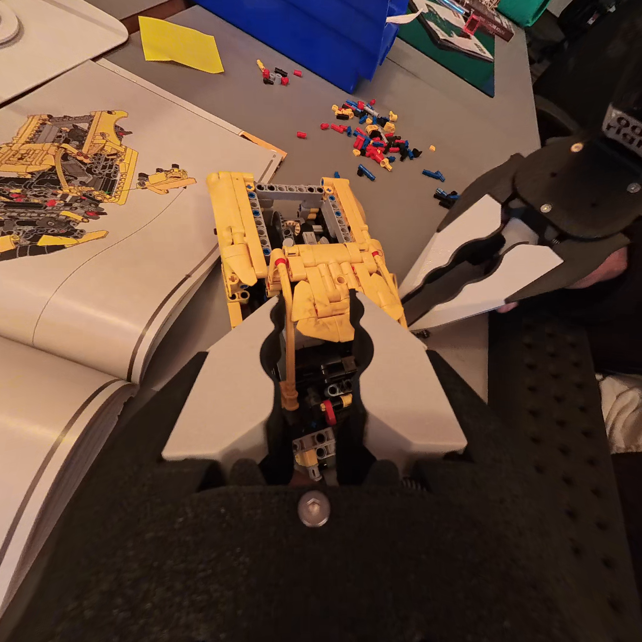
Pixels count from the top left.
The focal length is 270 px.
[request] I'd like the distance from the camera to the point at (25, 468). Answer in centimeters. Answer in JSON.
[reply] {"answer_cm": 10.7}
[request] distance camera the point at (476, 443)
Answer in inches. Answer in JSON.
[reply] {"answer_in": 2.6}
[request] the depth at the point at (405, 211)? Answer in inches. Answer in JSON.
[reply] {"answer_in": 12.2}
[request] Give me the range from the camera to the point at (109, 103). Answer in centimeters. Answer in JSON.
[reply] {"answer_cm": 23.8}
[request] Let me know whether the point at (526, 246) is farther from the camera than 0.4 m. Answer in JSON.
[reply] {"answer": false}
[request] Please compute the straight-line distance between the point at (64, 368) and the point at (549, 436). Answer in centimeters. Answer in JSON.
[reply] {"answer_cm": 32.9}
